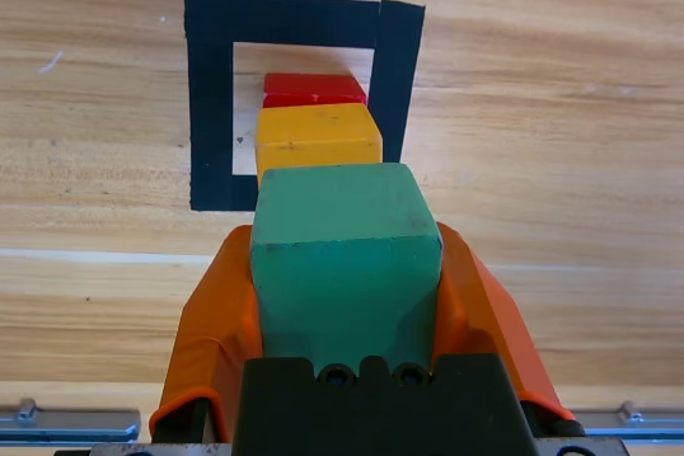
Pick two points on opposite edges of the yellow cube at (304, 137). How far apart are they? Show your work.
Real span ≈ 4.0 cm
Edge pixels: (255, 145), (375, 127)
Apparent span = √((375 - 255)² + (145 - 127)²) = 121 px
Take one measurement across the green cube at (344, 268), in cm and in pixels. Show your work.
Real span ≈ 4.0 cm
Edge pixels: (253, 273), (439, 263)
Apparent span = √((439 - 253)² + (273 - 263)²) = 186 px
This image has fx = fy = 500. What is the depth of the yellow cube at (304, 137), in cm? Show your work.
Distance = focal length · real span / apparent span = 500 · 4.0 / 121 = 16.5 cm
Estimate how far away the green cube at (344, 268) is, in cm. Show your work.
Distance = focal length · real span / apparent span = 500 · 4.0 / 186 = 10.8 cm
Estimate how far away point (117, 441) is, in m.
0.303
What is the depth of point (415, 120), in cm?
23.8
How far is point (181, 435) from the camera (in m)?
0.082
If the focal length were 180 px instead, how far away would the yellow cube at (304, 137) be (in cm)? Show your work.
Distance = focal length · real span / apparent span = 180 · 4.0 / 121 = 6.0 cm
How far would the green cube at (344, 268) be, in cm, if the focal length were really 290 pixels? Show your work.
Distance = focal length · real span / apparent span = 290 · 4.0 / 186 = 6.2 cm
